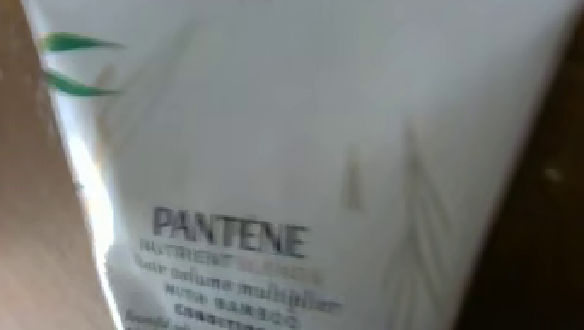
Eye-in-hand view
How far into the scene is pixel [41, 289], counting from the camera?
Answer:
26.7 cm.
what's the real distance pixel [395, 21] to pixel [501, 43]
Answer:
1.2 cm.
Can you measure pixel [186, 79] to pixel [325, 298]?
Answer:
3.3 cm.
